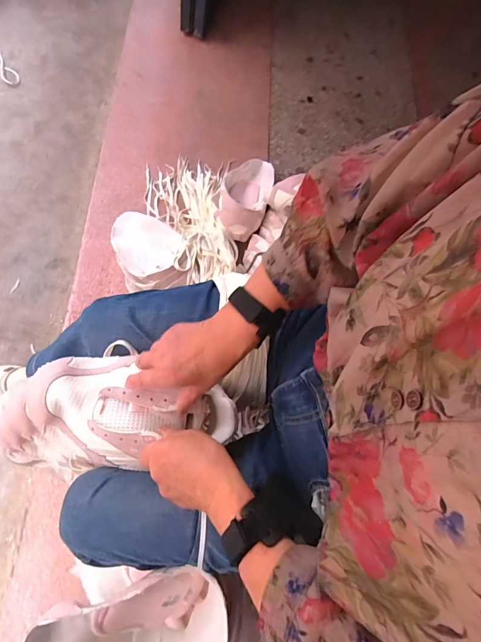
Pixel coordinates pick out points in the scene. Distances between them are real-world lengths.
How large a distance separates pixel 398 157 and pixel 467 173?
0.069 m

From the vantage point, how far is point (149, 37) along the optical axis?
3.851ft

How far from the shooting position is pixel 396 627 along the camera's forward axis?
0.207 m

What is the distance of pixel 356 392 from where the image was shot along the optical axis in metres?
0.254

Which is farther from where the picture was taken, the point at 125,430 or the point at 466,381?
the point at 125,430

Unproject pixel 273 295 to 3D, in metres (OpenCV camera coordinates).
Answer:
(0.030, -0.027, 0.355)

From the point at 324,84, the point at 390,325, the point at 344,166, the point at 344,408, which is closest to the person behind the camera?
the point at 390,325

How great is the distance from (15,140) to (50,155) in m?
0.114

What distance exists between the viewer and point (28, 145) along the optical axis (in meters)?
1.035

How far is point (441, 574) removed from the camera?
0.195m

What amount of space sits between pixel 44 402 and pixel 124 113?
1028 millimetres

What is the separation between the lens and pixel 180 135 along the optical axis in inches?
42.25

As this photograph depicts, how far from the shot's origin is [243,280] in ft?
1.707

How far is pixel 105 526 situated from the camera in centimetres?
39.7

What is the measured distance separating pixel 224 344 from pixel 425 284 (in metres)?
0.204

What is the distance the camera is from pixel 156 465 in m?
0.354

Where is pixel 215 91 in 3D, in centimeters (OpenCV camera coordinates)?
(-9.0, -77.6, 116.2)

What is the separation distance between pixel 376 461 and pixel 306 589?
10.4 cm

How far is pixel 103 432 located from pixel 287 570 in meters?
0.231

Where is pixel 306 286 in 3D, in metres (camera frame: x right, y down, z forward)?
(0.062, -0.037, 0.353)

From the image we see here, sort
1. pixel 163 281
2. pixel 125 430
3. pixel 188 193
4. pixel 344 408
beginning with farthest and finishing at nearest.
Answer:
pixel 188 193, pixel 163 281, pixel 125 430, pixel 344 408

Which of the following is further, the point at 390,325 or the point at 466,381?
the point at 390,325

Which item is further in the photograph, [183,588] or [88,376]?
[183,588]
